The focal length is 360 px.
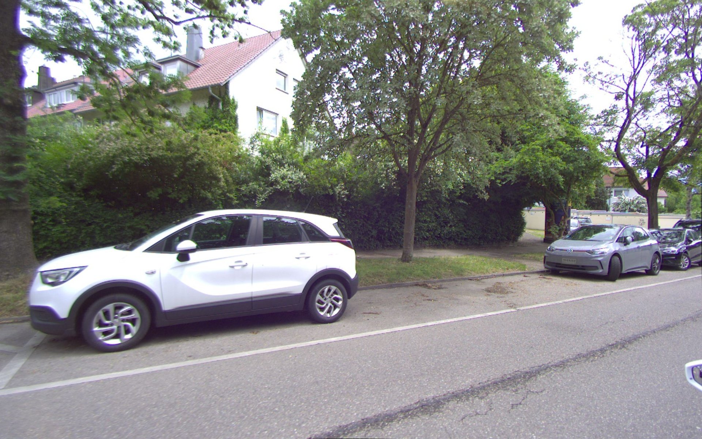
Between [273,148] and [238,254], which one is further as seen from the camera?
[273,148]

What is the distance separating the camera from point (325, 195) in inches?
511

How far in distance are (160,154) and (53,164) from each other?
10.4ft

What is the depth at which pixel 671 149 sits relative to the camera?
18651 millimetres

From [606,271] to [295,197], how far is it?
9612 millimetres

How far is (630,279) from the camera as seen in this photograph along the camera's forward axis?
970 cm

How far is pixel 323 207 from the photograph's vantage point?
501 inches

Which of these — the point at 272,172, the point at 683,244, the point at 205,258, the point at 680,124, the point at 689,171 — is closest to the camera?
the point at 205,258

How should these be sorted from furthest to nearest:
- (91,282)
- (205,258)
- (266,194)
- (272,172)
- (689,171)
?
(689,171), (266,194), (272,172), (205,258), (91,282)

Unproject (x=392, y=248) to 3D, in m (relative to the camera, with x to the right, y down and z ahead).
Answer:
(1.53, 0.98, 14.05)

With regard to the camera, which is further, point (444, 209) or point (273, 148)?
point (444, 209)

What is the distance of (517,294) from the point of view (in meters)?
7.46

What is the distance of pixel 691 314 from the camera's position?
20.2ft

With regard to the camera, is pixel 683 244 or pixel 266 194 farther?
pixel 683 244

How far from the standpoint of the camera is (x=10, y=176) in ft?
18.2

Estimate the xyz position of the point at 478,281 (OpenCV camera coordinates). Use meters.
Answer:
(3.12, 1.41, 9.00)

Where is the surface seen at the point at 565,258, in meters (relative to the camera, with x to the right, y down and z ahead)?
(6.10, 1.00, 10.36)

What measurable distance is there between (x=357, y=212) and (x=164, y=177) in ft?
21.1

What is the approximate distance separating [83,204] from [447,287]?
9414 mm

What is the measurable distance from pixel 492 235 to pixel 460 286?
10560 mm

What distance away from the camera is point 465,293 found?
24.6 feet

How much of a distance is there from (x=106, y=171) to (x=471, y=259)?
10457mm

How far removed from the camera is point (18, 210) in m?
5.73
